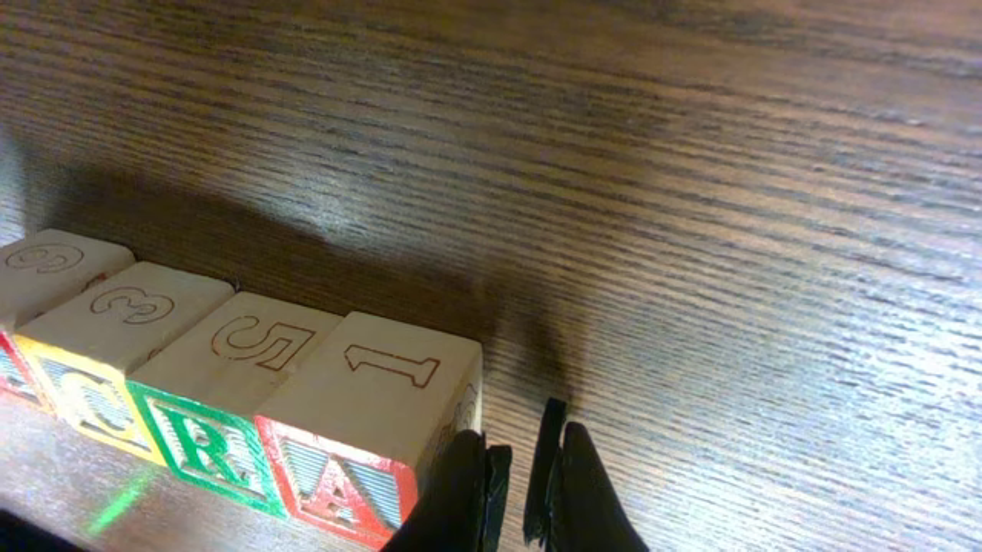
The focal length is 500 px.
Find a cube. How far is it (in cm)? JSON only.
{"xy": [206, 382], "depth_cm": 9.1}
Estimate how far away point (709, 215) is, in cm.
7.1
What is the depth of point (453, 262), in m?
0.091
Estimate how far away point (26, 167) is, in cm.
11.9
